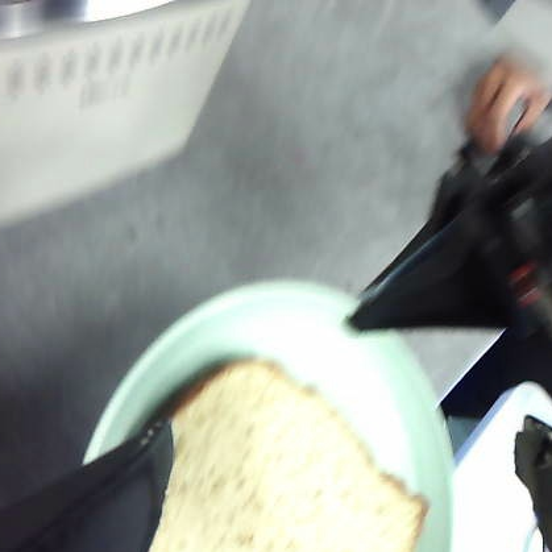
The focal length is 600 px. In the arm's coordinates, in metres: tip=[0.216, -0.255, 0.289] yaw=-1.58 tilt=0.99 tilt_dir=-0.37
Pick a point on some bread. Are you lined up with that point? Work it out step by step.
Bread: pixel (286, 532)
Spot straight below the gripper: (264, 491)
Error right in the image ≈ 0.008 m
Error up in the image ≈ -0.010 m
Image right, in the arm's axes = (cos(yaw), sin(yaw)) = (cos(-1.58), sin(-1.58)) = (-0.009, -1.000)
Image up, in the arm's axes = (-sin(yaw), cos(yaw)) = (1.000, -0.009)
Move = error right * image right + error up * image up = 0.008 * (-0.009, -1.000) + (-0.010) * (1.000, -0.009) = (-0.010, -0.008) m
New position = tip + move = (0.216, -0.255) + (-0.010, -0.008) = (0.206, -0.263) m
Length of the move = sqrt((-0.010)^2 + (-0.008)^2) = 0.013 m
Lined up (within 0.02 m)? 0.013 < 0.02, so yes
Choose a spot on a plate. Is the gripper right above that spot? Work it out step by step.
Plate: pixel (289, 323)
Spot straight below the gripper: (264, 491)
Error right in the image ≈ 0.016 m
Error up in the image ≈ 0.075 m
Image right, in the arm's axes = (cos(yaw), sin(yaw)) = (cos(-1.58), sin(-1.58)) = (-0.009, -1.000)
Image up, in the arm's axes = (-sin(yaw), cos(yaw)) = (1.000, -0.009)
Move = error right * image right + error up * image up = 0.016 * (-0.009, -1.000) + 0.075 * (1.000, -0.009) = (0.075, -0.017) m
New position = tip + move = (0.216, -0.255) + (0.075, -0.017) = (0.291, -0.272) m
Length of the move = sqrt(0.075^2 + (-0.017)^2) = 0.077 m
Lined up (within 0.02 m)? 0.077 >= 0.02, so no
